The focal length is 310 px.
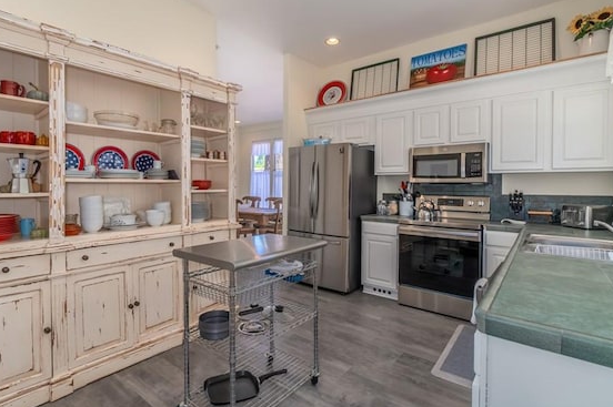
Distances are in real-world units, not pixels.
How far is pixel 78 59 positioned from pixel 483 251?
3.54 metres

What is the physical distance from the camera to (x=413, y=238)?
10.8 feet

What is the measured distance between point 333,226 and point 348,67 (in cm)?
229

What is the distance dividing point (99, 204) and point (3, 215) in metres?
0.51

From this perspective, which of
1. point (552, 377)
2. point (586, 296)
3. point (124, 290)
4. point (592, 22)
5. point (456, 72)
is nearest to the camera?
point (552, 377)

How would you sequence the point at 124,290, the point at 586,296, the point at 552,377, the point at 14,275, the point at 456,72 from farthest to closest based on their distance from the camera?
the point at 456,72 > the point at 124,290 > the point at 14,275 > the point at 586,296 > the point at 552,377

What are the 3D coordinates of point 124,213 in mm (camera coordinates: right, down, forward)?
(-1466, 79, 2445)

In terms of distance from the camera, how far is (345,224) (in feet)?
12.0

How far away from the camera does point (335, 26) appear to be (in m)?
3.36

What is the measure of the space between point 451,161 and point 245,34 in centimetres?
269

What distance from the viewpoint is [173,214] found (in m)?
2.63

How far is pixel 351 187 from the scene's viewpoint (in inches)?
143

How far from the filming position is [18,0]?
187 centimetres

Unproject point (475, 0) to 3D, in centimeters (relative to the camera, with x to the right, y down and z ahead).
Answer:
(157, -190, 297)

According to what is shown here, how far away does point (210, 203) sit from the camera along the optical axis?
311 centimetres

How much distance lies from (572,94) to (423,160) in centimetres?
132

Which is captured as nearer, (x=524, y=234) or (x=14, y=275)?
(x=14, y=275)

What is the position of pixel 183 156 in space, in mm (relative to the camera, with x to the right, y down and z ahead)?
(-1022, -388, 2533)

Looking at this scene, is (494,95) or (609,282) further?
(494,95)

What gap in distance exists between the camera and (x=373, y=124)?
3.89 m

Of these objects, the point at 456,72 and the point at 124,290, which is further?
the point at 456,72

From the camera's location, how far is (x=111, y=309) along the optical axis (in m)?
2.10

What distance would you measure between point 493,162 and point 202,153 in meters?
2.81
